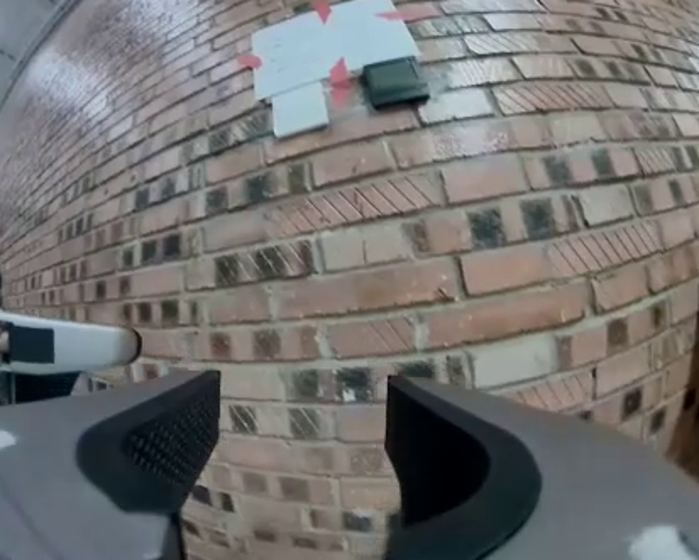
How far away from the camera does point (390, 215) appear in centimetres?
33.3

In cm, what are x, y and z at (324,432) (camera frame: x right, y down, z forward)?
(-2.9, 21.4, 33.6)

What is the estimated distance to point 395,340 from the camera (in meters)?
0.33

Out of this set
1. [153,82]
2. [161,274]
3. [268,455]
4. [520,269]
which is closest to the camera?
[520,269]

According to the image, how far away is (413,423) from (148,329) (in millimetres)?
496

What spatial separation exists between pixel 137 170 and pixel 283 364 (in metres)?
0.51

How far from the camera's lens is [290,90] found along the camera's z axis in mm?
357

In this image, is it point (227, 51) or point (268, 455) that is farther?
point (227, 51)

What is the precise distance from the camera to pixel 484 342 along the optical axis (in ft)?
1.03

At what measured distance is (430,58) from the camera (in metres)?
0.33

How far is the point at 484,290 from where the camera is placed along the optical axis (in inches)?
12.37

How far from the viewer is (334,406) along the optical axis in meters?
0.34

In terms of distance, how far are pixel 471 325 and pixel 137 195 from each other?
0.64 metres

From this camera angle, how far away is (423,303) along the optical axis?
1.064ft

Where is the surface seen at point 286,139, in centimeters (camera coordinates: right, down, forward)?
(-9.3, -22.1, 35.6)

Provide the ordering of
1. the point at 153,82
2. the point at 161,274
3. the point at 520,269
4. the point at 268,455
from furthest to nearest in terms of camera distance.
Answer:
1. the point at 153,82
2. the point at 161,274
3. the point at 268,455
4. the point at 520,269

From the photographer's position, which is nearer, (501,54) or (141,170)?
(501,54)

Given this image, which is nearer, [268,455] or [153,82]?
[268,455]

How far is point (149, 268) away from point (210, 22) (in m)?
0.65

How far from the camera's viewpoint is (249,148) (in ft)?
1.20

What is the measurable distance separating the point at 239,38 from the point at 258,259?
514 mm

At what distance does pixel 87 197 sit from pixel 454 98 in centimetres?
85.9

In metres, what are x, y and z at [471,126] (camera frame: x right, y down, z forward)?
(0.182, -0.212, 0.319)
